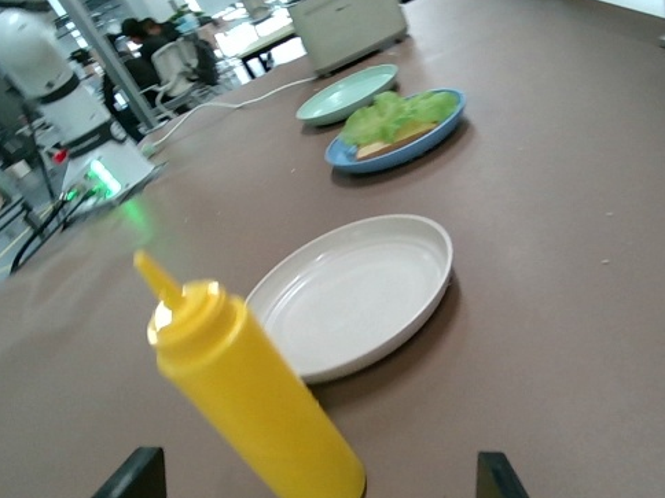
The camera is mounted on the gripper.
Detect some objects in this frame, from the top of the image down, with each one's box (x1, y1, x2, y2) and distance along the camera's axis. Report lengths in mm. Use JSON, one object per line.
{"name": "green plate", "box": [297, 64, 397, 126], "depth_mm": 999}
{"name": "blue plate", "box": [326, 89, 466, 173], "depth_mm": 715}
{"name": "green lettuce", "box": [341, 92, 458, 147], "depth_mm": 698}
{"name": "bread slice", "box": [354, 122, 438, 161], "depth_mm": 683}
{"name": "white plate", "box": [247, 215, 452, 384], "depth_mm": 456}

